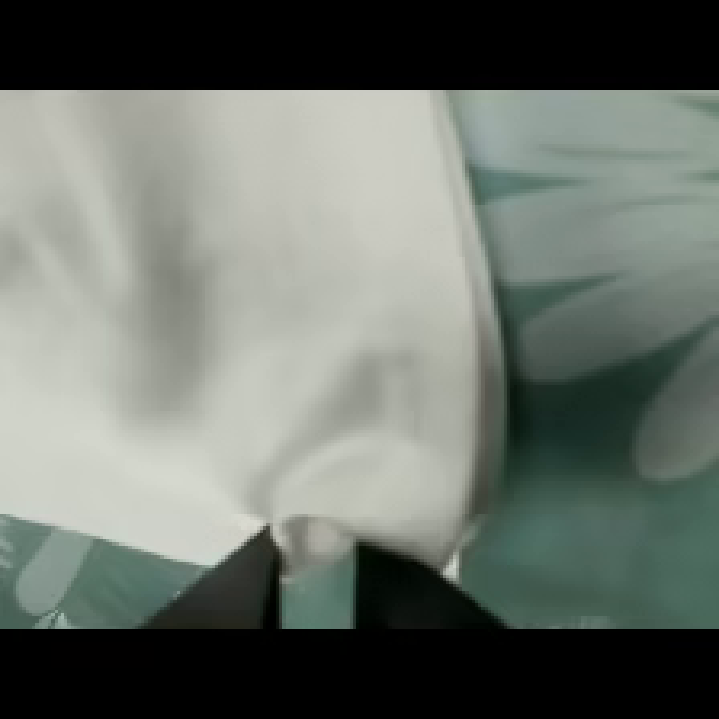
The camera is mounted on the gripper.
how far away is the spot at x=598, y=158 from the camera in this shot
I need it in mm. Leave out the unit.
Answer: 98
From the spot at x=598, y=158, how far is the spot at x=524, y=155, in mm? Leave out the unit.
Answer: 9
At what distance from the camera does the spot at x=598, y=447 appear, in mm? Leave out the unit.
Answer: 127
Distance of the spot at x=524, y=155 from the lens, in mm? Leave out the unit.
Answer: 99
